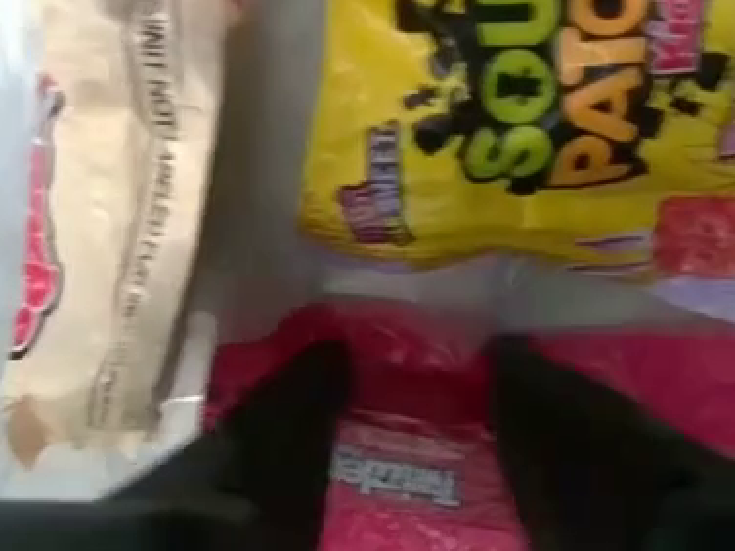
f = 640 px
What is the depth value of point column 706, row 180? 7.9 centimetres.
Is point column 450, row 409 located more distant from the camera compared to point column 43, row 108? Yes.
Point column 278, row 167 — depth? 8.1 centimetres.
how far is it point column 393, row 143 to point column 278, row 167 1.6 centimetres.
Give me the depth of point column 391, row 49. 7.0 centimetres.
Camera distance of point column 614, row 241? 8.3 centimetres.
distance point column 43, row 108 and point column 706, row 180 7.8 centimetres.
